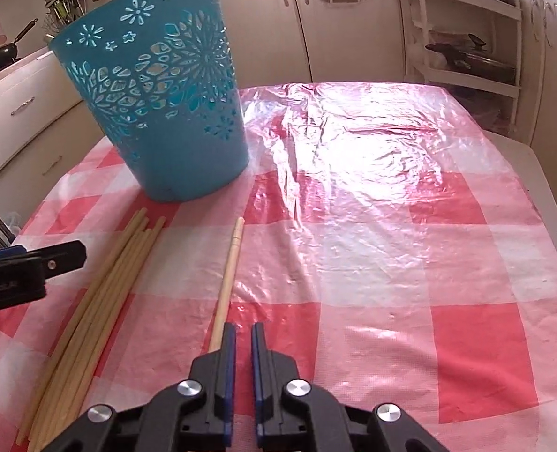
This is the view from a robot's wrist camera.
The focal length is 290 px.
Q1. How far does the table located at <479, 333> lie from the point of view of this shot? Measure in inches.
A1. 4.1

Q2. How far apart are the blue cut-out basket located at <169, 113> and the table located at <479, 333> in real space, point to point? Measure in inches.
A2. 8.3

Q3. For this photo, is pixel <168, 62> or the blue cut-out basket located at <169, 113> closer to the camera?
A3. pixel <168, 62>

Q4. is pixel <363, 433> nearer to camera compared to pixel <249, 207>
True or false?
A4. True

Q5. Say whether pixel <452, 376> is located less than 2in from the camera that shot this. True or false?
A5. False

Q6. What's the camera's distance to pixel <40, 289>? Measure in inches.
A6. 3.8

